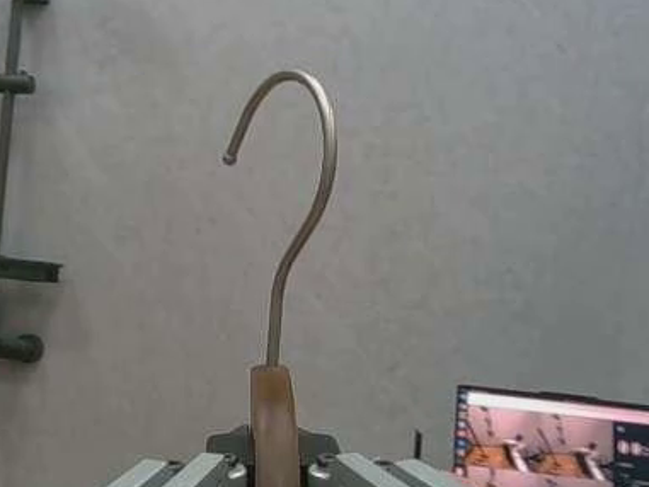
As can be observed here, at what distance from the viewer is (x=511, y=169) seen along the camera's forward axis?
4.146 feet

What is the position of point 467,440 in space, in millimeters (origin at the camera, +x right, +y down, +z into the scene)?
(218, 304, 1045)

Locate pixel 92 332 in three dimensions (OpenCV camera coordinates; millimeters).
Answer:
(-459, 177, 1278)

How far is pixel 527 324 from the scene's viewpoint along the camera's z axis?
1.25 metres

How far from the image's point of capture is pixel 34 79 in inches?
51.82

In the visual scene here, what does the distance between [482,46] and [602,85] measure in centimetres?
21.6

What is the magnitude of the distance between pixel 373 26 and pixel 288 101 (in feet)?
0.67

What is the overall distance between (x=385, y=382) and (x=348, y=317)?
13.8cm

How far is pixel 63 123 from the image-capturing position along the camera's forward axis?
4.288 feet

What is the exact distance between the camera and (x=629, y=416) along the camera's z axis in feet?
3.53

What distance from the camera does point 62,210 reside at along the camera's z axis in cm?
129.7

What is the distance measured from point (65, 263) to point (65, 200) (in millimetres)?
126

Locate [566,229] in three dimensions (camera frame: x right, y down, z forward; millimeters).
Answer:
(423, -22, 1253)

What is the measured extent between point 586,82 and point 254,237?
648 mm

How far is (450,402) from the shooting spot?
1.24 meters

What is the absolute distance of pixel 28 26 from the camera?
52.08 inches

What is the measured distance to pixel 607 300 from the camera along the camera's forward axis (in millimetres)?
1242

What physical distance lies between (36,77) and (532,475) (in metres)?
1.16
